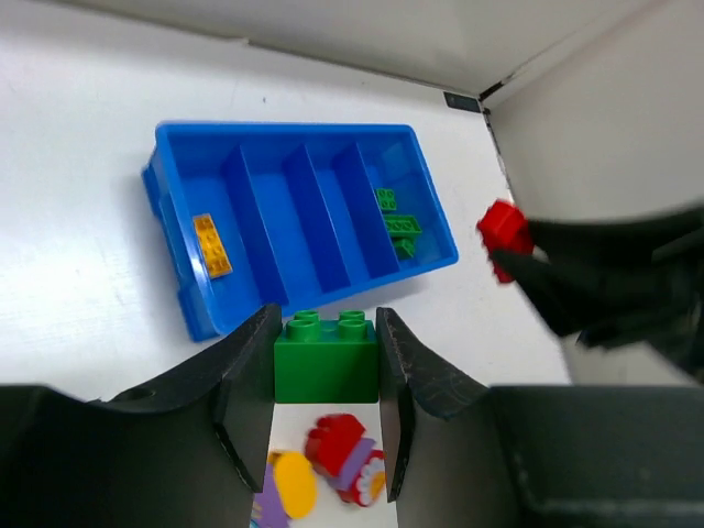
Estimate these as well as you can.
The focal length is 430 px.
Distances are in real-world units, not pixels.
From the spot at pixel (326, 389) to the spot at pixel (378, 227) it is 42.9 cm.
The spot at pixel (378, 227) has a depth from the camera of 54.8 cm.
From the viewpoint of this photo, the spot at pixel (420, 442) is 6.2 cm away.
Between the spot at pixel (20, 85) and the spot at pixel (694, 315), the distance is 55.7 cm.
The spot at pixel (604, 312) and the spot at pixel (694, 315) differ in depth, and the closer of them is the spot at pixel (694, 315).
